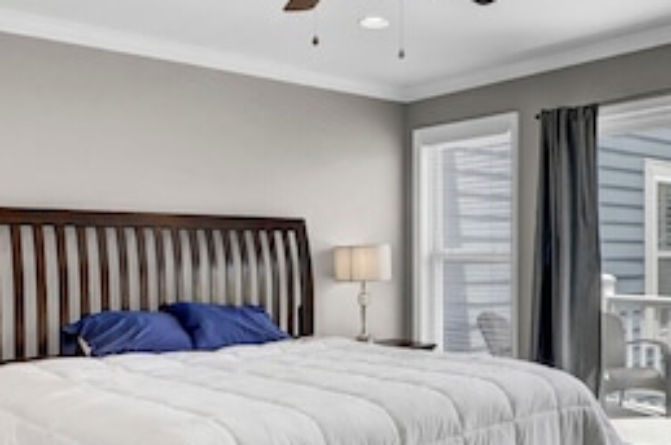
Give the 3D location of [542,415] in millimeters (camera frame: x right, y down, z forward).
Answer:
(859, 797, 3262)

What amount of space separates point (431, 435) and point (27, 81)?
3.09m

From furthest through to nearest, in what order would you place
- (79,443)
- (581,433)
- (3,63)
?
(3,63), (581,433), (79,443)

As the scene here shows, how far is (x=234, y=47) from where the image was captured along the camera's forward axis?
5.21 m

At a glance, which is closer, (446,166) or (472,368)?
(472,368)

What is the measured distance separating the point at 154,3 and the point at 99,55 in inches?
28.5

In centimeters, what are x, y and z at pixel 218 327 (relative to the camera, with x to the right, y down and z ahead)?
(-64, 60, 469)

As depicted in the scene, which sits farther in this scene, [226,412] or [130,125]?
[130,125]

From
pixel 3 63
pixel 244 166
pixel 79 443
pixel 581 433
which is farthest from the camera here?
pixel 244 166

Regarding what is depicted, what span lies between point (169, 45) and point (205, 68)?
0.30m

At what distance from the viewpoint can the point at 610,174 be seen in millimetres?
4879

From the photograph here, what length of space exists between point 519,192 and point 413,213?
42.3 inches

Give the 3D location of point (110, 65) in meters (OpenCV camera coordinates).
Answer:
(-1.27, -0.89, 4.97)

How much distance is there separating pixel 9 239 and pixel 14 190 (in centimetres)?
28

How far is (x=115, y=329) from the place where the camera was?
4.41 metres

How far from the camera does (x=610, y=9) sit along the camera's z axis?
13.8 feet

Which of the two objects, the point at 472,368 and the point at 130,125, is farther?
the point at 130,125

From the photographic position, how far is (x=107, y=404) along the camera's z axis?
292cm

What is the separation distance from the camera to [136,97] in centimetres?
506

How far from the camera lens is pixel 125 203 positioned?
4.99 metres

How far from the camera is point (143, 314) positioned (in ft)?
14.9

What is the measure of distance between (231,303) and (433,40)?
2054 mm

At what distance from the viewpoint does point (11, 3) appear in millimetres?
4441
